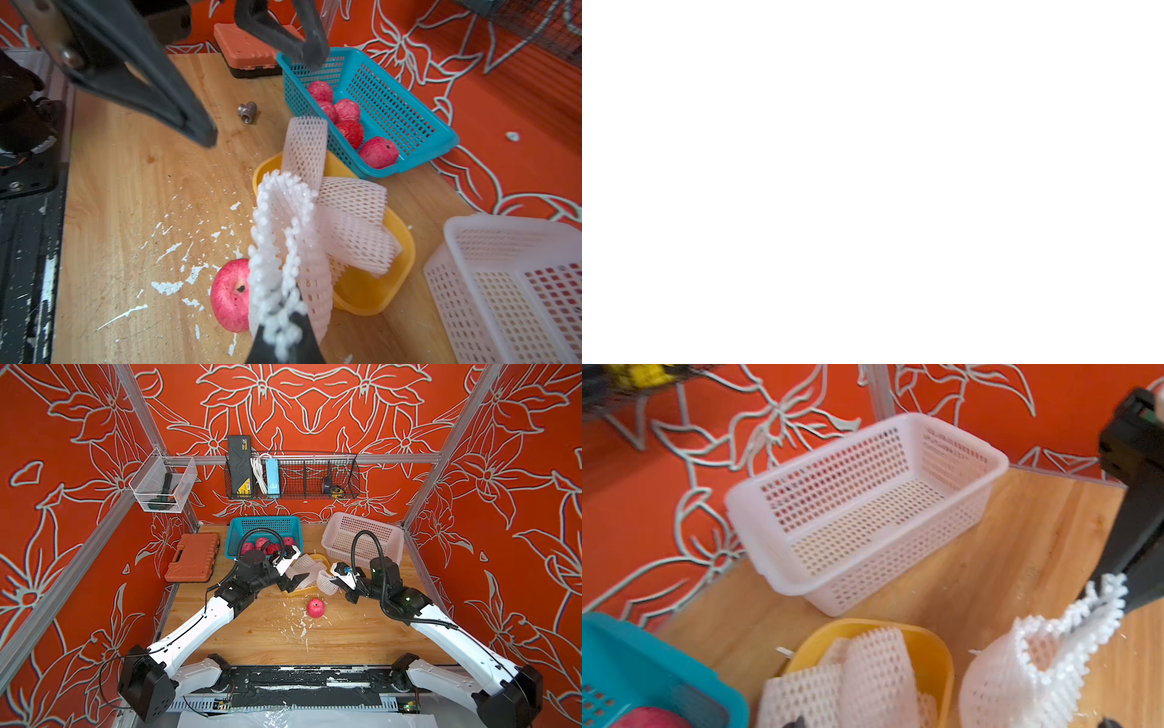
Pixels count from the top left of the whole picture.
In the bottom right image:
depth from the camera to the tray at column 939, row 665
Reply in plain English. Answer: Somewhere near 33.8 centimeters.
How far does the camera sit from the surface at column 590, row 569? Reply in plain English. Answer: About 50.2 centimeters from the camera.
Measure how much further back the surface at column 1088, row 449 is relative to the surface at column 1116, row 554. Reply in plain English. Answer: 44.7 centimeters more distance.
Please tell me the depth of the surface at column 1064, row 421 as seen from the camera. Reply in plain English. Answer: Its depth is about 59.2 centimeters.
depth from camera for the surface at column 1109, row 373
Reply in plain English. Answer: About 49.8 centimeters from the camera.
